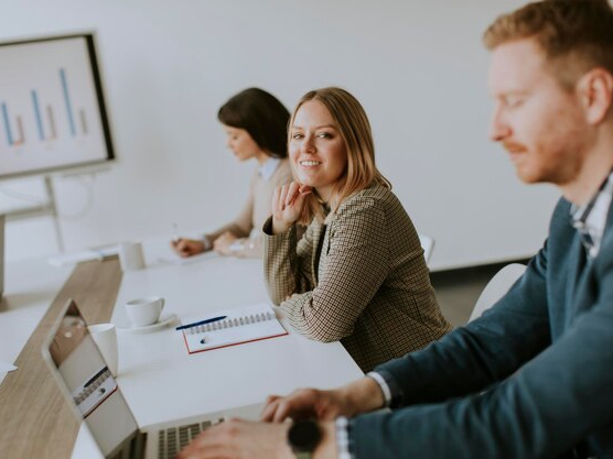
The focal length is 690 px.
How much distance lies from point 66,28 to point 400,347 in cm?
293

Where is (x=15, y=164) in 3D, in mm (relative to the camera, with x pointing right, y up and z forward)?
(-1532, 343, 3671)

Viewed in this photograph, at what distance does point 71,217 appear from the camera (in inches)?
156

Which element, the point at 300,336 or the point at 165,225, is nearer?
the point at 300,336

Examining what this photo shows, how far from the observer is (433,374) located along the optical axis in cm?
116

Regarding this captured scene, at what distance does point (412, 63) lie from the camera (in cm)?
411

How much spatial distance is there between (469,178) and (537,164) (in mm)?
3400

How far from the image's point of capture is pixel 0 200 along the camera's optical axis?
3.86 metres

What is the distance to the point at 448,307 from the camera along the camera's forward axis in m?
3.88

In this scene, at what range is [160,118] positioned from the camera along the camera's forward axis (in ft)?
12.9

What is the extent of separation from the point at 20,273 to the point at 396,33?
2.50m

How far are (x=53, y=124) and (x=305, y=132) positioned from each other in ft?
7.29

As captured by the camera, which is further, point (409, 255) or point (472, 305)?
point (472, 305)

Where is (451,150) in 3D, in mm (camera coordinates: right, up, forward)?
(890, 487, 4217)

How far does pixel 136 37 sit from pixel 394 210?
2.61 meters

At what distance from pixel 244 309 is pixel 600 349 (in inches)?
46.9

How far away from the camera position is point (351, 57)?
13.3 feet

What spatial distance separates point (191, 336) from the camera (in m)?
1.67

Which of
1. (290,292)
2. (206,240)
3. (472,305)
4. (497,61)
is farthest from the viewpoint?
(472,305)

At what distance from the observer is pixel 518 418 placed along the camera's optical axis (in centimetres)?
82

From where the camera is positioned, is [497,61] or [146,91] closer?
[497,61]

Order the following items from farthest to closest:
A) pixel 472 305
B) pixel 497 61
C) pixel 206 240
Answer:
pixel 472 305 → pixel 206 240 → pixel 497 61

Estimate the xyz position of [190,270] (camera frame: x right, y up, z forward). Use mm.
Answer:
(-422, -148, 2515)
